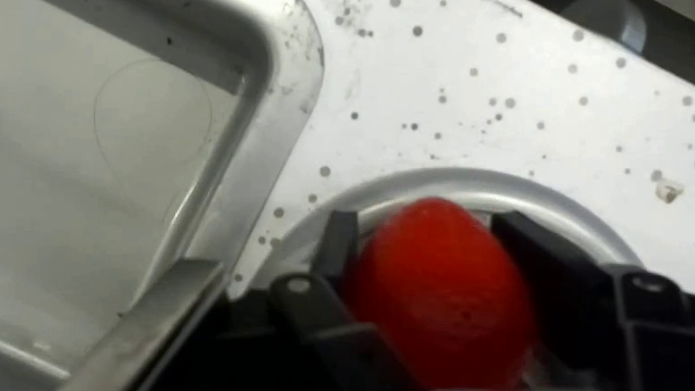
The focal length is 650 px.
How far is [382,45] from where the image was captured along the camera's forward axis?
0.625 feet

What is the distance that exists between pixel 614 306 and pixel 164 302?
7.8cm

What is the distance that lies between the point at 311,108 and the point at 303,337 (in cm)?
9.8

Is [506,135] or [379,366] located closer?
[379,366]

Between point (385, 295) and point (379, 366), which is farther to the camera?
point (385, 295)

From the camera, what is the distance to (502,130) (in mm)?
196

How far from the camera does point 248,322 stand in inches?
4.72

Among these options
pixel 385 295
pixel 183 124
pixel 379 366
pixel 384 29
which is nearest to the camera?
pixel 379 366

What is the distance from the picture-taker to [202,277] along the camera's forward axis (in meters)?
0.122

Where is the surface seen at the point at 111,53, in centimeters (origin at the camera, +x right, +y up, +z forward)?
(-9.0, 5.4, 24.5)

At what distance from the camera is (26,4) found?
0.792 ft

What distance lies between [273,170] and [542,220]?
78 millimetres

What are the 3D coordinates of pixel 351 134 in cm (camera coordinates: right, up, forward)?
(0.1, 1.8, 19.2)

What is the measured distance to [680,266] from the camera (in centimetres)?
20.5

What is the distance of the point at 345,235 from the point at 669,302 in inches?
2.67

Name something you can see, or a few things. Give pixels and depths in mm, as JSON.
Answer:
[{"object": "rounded orange plush", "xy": [451, 299], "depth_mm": 139}, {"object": "silver-rimmed burner", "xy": [501, 187], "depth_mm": 189}]

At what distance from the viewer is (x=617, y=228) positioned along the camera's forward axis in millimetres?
202

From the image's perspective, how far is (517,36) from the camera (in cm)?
19.4
